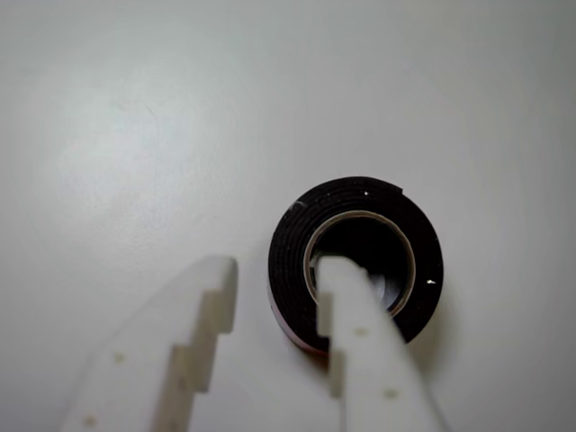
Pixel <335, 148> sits 20 centimeters from the camera.
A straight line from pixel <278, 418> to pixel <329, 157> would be 21 centimeters long.
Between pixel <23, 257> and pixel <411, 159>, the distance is 34 centimeters.
